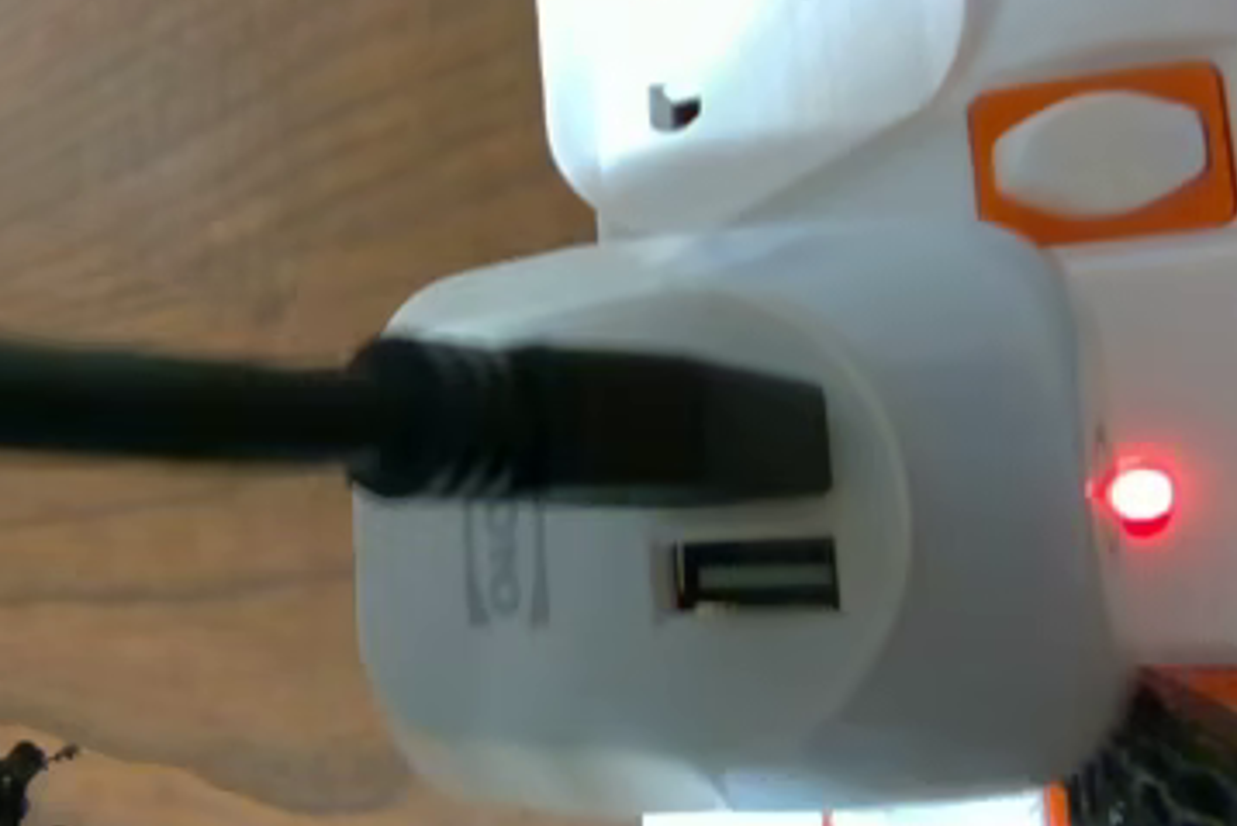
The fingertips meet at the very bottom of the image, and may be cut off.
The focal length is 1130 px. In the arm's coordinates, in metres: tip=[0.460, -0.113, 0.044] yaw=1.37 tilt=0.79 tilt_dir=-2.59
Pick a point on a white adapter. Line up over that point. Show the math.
White adapter: at (837, 648)
Spot straight below the gripper: (514, 804)
Error right in the image ≈ 0.030 m
Error up in the image ≈ 0.015 m
Image right, in the arm's axes = (cos(yaw), sin(yaw)) = (cos(1.37), sin(1.37)) = (0.199, 0.980)
Image up, in the arm's axes = (-sin(yaw), cos(yaw)) = (-0.980, 0.199)
Move = error right · image right + error up · image up = 0.030 · (0.199, 0.980) + 0.015 · (-0.980, 0.199) = (-0.009, 0.032) m
New position = tip + move = (0.460, -0.113) + (-0.009, 0.032) = (0.451, -0.081) m
Length of the move = √((-0.009)² + 0.032²) = 0.033 m
Lined up to begin with (within 0.02 m)? 0.033 ≥ 0.02, so no
